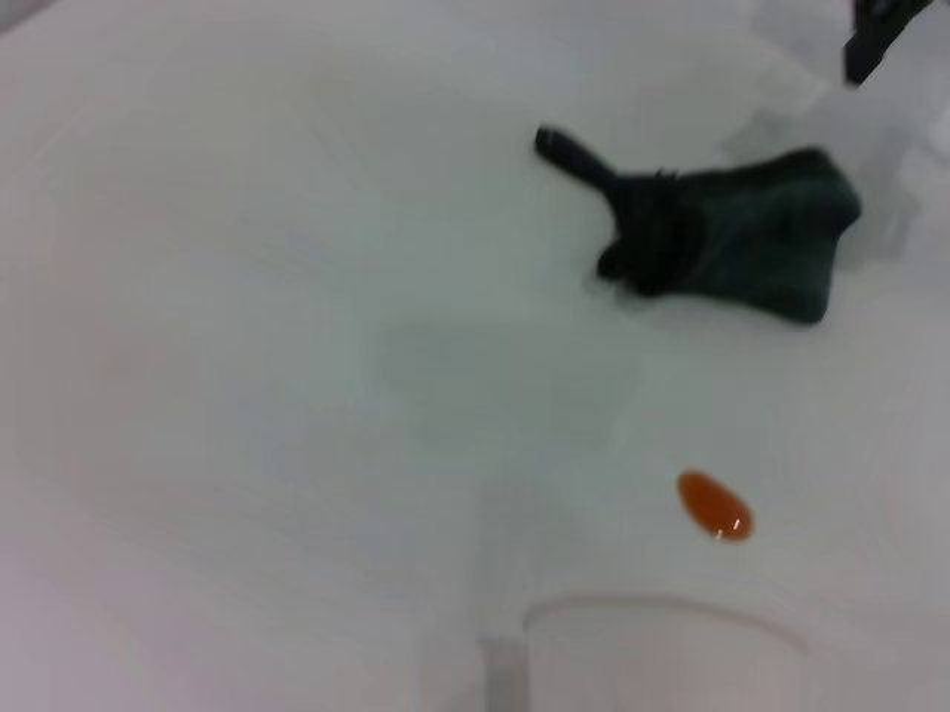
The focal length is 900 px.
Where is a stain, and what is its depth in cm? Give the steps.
Pixel: (716, 506)
Edges: (679, 477), (749, 536)
Span in pixels = sqrt((749 - 679)^2 + (536 - 477)^2) = 92 px
Physical span: about 3.1 cm
Depth = focal length * physical span / span in pixels = 900 * 3.1 / 92 = 30.3 cm
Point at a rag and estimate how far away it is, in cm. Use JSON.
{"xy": [728, 239], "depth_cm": 37.1}
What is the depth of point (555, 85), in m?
0.476
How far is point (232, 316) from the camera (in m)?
0.351
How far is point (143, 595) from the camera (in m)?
0.278
